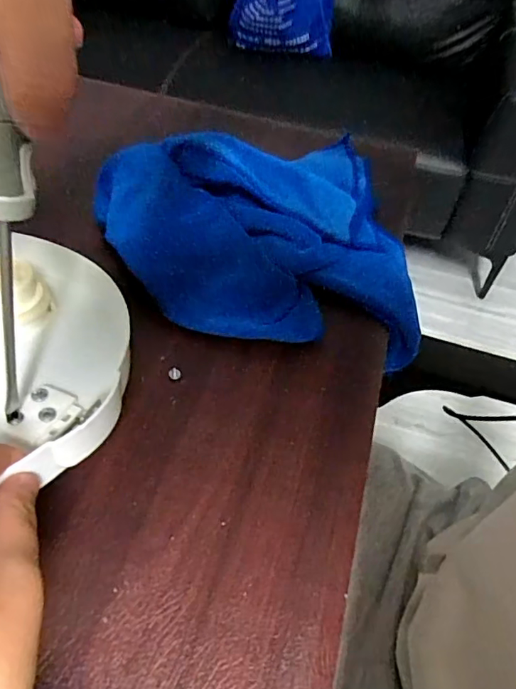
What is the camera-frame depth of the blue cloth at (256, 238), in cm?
37.9
